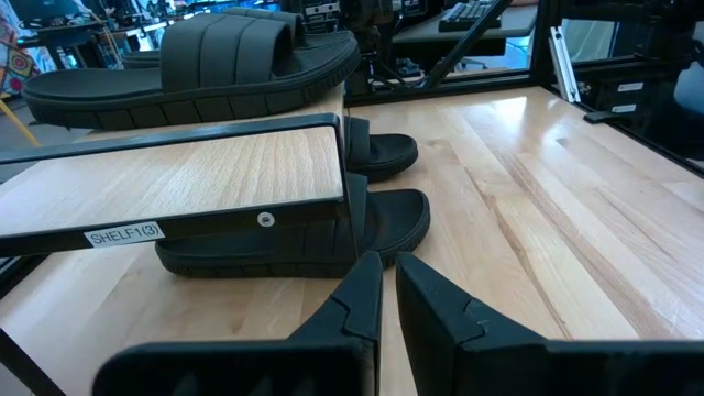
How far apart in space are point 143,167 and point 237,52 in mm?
98

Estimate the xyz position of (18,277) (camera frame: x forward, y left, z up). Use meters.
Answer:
(0.374, 0.357, -0.080)

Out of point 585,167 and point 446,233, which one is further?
point 585,167

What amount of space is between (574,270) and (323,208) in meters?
0.244

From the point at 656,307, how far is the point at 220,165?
0.309 m

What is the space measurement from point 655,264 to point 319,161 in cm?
29.1

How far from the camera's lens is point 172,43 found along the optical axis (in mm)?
234

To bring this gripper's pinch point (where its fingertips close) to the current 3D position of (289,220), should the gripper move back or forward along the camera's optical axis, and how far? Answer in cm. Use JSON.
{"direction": "forward", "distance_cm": 4.7}

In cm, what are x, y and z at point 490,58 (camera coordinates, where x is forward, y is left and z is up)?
(94.7, -36.1, 38.2)

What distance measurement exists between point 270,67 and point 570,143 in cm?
42.6

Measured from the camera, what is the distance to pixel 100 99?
24.7cm

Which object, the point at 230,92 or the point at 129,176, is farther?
the point at 230,92

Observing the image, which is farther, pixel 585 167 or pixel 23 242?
pixel 585 167

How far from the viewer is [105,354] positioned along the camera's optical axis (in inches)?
10.86

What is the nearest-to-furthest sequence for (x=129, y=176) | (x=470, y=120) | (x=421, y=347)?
(x=421, y=347)
(x=129, y=176)
(x=470, y=120)

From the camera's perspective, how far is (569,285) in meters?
0.279

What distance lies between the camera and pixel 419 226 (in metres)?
0.321

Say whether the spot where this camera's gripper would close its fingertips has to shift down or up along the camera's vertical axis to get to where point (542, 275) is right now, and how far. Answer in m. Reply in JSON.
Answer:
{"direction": "down", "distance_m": 0.042}

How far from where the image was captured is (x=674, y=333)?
0.769 ft

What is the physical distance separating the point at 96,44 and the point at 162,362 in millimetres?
4602

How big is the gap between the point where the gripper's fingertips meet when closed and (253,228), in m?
0.073

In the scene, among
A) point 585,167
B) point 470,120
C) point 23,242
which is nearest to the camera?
point 23,242

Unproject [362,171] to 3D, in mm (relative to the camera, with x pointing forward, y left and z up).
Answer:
(437, -9, 38)

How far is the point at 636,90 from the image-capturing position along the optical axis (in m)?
0.714

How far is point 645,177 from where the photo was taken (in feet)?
1.284

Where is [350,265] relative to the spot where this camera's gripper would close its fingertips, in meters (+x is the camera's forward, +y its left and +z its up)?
(0.193, 0.014, -0.035)

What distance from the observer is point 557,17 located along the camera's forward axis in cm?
63.9
